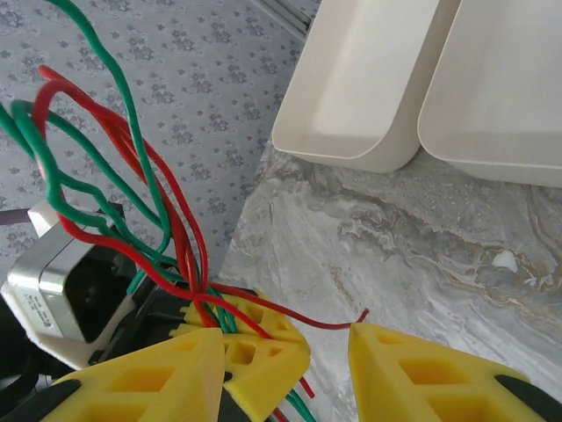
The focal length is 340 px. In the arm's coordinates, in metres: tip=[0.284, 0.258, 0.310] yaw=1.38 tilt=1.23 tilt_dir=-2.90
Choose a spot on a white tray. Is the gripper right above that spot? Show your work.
White tray: at (490, 116)
Spot straight below the gripper: right of the picture
Gap right in the picture ≈ 0.028 m (as if seen from straight overhead; perspective puts the point's pixel left of the landing spot)
Gap up in the picture ≈ 0.262 m
Picture right, in the arm's axes = (cos(yaw), sin(yaw)) = (cos(1.38), sin(1.38)) = (0.190, 0.982)
Picture up, in the arm's axes = (-sin(yaw), cos(yaw)) = (-0.982, 0.190)
Move = gap right * picture right + gap up * picture up = 0.028 * (0.190, 0.982) + 0.262 * (-0.982, 0.190) = (-0.252, 0.077) m
New position = tip + move = (0.284, 0.258) + (-0.252, 0.077) = (0.032, 0.335) m
Distance to move = sqrt((-0.252)^2 + 0.077^2) = 0.264 m
Lined up (within 0.02 m)? 0.264 >= 0.02, so no
